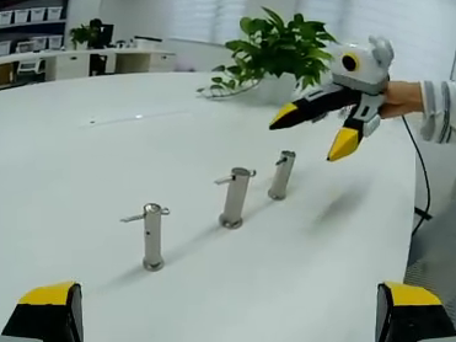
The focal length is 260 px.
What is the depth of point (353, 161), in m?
0.548
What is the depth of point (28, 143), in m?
0.364
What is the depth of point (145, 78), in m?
1.028
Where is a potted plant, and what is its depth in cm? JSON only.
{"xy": [277, 48], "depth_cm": 78.9}
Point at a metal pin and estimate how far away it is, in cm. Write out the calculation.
Location: (277, 192)
Opposite edges: (275, 200), (287, 152)
Apparent span = √((287 - 275)² + (200 - 152)²) = 49 px
Actual span ≈ 6.7 cm
Depth = focal length × actual span / apparent span = 260 × 6.7 / 49 = 35.6 cm
